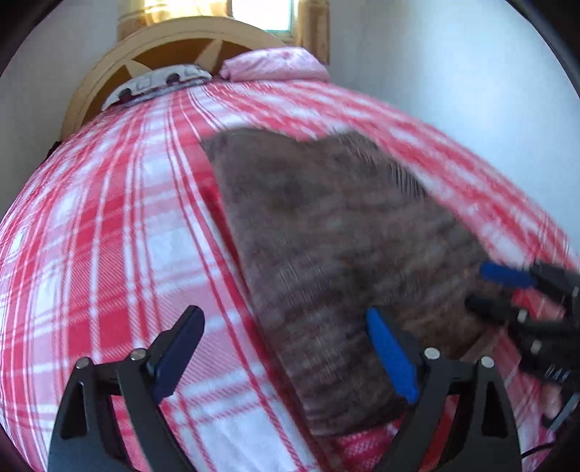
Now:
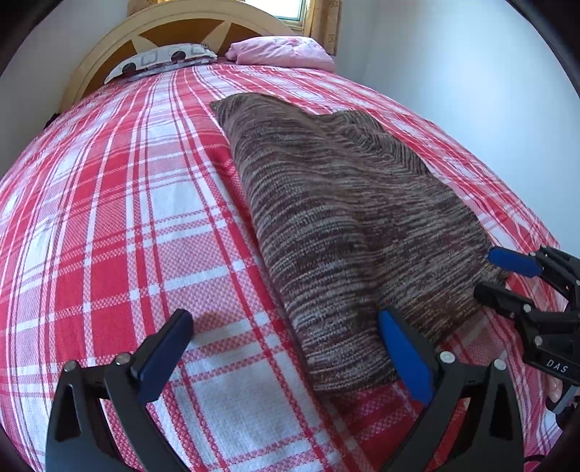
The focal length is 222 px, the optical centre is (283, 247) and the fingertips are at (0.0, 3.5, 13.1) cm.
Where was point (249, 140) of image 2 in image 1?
[235, 188]
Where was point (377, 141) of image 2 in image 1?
[371, 165]
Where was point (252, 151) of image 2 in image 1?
[238, 200]
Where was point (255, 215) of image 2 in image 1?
[243, 267]
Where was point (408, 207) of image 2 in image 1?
[404, 237]
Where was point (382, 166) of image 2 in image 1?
[376, 196]
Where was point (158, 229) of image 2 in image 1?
[156, 279]
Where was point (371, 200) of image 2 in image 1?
[363, 238]
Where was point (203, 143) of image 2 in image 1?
[197, 181]
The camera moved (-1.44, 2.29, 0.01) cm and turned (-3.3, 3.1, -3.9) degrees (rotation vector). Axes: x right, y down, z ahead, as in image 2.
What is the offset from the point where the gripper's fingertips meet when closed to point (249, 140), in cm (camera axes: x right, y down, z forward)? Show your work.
Same point in image 1: (235, 188)
Lens distortion: too large to triangulate
Estimated depth ≈ 15.0 cm
Right of the camera ≈ -2.5 cm
Down from the camera ≈ -7.9 cm
From the fingertips = (right, down, depth) − fingertips = (-2.5, -7.9, 15.0) − (0.0, 3.5, 13.1) = (-2.5, -11.4, 1.9) cm
Would closing now pinch that exact spot? no
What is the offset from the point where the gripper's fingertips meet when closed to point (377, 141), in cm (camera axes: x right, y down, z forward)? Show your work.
Same point in image 1: (371, 165)
Lens distortion: too large to triangulate
Estimated depth ≈ 19.7 cm
Right of the camera ≈ 9.8 cm
Down from the camera ≈ -11.1 cm
From the fingertips = (right, down, depth) − fingertips = (9.8, -11.1, 19.7) − (0.0, 3.5, 13.1) = (9.8, -14.6, 6.6) cm
Would closing now pinch that exact spot? no
